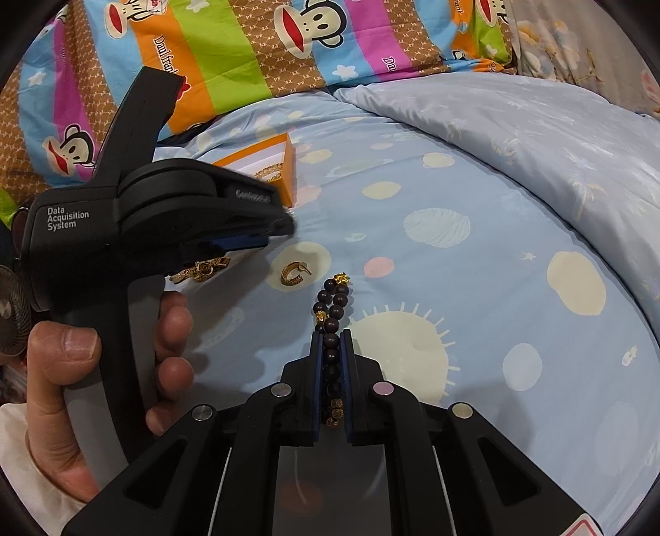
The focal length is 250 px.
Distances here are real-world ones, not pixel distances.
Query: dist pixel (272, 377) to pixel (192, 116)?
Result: Roughly 671mm.
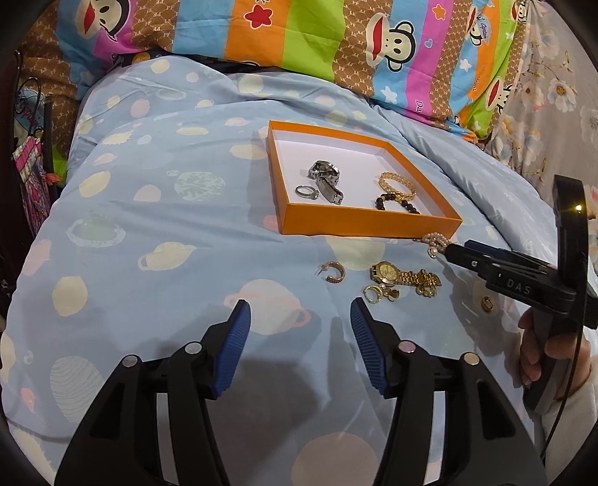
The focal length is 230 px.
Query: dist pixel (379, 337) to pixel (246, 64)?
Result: Roughly 648mm.
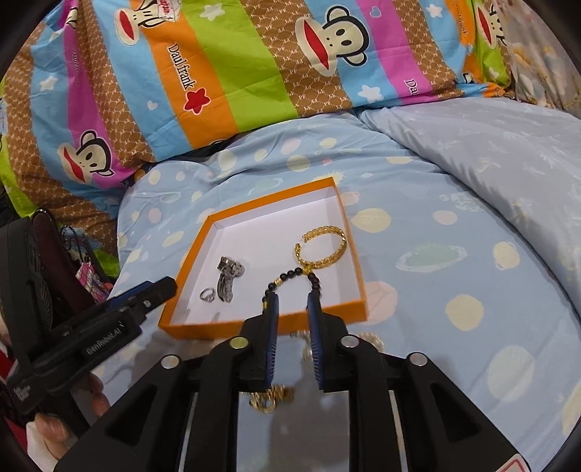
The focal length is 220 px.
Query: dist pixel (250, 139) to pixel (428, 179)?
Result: Roughly 405mm.
